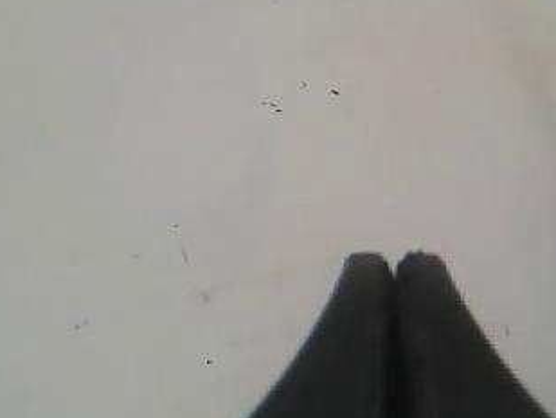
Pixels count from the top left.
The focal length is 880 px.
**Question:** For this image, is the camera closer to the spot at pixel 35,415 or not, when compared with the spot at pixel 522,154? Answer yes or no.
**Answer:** yes

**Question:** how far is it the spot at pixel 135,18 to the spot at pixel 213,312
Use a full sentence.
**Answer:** The straight-line distance between the spot at pixel 135,18 and the spot at pixel 213,312 is 143 mm.

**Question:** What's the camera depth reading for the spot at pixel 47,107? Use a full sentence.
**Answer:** The distance between the camera and the spot at pixel 47,107 comes out to 329 mm.

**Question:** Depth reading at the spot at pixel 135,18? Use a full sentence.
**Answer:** The depth of the spot at pixel 135,18 is 358 mm.

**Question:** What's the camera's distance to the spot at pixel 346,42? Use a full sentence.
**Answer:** The range from the camera to the spot at pixel 346,42 is 341 mm.

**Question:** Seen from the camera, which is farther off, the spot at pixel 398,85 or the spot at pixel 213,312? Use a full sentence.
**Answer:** Ranking the spot at pixel 398,85 and the spot at pixel 213,312 by depth, the farther comes out as the spot at pixel 398,85.

